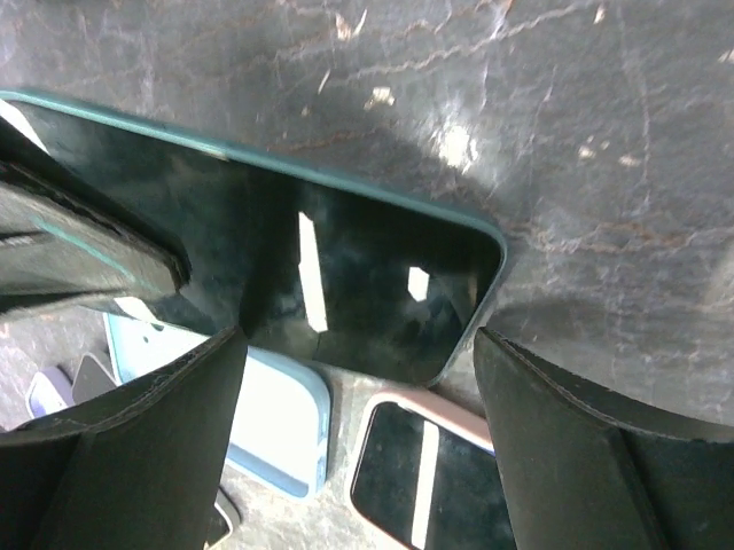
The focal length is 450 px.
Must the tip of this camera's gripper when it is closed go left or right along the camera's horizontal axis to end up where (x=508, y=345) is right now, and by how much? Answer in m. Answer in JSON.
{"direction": "right", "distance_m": 0.041}

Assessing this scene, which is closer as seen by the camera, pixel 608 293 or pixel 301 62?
pixel 608 293

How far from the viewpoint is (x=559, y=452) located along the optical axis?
0.086 metres

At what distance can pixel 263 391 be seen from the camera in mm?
222

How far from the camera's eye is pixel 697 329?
0.120 m

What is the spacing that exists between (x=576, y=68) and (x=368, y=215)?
66 mm

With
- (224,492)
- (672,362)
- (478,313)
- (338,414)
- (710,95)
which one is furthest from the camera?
(224,492)

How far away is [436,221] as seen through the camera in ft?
0.406

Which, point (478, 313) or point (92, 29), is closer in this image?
point (478, 313)

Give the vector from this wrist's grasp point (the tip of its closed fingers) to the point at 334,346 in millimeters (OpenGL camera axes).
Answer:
(-9, -4, -9)

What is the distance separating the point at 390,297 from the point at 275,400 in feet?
0.355

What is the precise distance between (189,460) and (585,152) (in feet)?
0.415

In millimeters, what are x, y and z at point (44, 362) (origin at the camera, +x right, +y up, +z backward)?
(-255, -69, -353)

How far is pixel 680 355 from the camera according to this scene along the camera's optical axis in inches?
4.89

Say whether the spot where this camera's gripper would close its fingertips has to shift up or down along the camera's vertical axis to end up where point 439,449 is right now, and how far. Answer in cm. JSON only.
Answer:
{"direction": "down", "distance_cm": 4.2}

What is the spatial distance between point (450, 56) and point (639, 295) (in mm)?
87

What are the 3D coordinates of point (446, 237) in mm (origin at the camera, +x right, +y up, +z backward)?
(23, 11, -127)

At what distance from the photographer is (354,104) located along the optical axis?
0.151 meters

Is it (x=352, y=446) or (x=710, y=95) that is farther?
(x=352, y=446)

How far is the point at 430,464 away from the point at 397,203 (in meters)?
0.102

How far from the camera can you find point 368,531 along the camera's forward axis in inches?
8.44

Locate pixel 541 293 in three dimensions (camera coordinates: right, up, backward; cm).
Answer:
(5.5, -0.5, -13.8)

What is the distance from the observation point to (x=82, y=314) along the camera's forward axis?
0.296m

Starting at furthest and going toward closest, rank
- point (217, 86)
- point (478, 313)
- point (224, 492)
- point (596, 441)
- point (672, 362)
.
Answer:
point (224, 492) → point (217, 86) → point (478, 313) → point (672, 362) → point (596, 441)

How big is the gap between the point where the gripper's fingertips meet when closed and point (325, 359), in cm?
2.1

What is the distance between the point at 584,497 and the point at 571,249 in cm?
7.4

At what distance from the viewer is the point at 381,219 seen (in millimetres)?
124
